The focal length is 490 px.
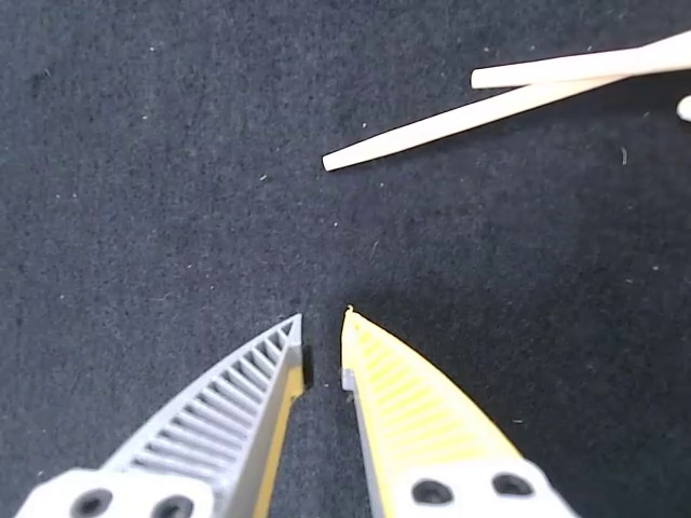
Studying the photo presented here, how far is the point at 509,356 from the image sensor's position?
0.12 metres

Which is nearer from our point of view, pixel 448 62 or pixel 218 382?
pixel 218 382

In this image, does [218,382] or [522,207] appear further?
[522,207]

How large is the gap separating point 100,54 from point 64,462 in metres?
0.12

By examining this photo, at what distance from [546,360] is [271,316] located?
0.07 metres

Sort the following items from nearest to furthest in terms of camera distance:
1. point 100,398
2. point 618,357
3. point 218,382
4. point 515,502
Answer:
point 515,502 → point 218,382 → point 618,357 → point 100,398

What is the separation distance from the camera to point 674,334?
0.12 m

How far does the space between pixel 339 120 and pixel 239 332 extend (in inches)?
2.57

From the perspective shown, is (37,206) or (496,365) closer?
(496,365)

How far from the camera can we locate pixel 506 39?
12.7 cm

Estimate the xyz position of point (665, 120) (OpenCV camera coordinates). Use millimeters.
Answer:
(80, -32, 119)

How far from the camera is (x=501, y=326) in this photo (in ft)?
0.41

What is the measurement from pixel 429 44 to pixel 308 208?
5.4 cm

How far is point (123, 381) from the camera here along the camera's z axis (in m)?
0.14

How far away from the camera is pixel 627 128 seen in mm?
120

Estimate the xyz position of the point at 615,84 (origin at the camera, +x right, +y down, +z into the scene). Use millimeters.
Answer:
(70, -41, 122)

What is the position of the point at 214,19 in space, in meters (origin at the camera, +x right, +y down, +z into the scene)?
(-0.035, -0.068, 0.143)

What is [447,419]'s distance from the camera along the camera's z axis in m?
0.09

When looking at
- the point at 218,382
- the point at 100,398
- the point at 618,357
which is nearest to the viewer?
the point at 218,382

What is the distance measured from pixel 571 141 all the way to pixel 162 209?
0.369ft

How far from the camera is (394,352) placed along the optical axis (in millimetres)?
104

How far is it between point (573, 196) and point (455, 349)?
0.05m

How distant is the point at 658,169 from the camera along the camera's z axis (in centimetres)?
11.9
